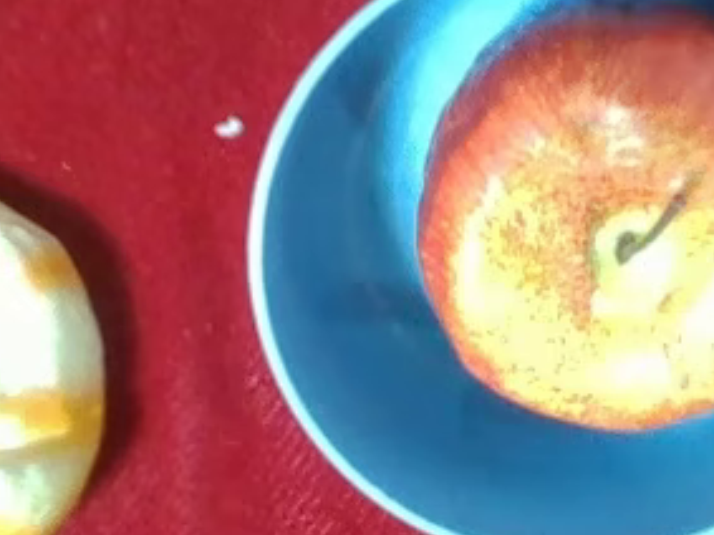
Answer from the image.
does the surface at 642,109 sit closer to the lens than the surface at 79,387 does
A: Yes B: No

A

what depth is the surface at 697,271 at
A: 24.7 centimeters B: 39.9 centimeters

A

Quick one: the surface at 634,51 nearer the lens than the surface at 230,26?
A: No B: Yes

B

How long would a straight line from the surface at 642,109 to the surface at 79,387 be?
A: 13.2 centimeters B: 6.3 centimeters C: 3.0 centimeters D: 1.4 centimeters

A

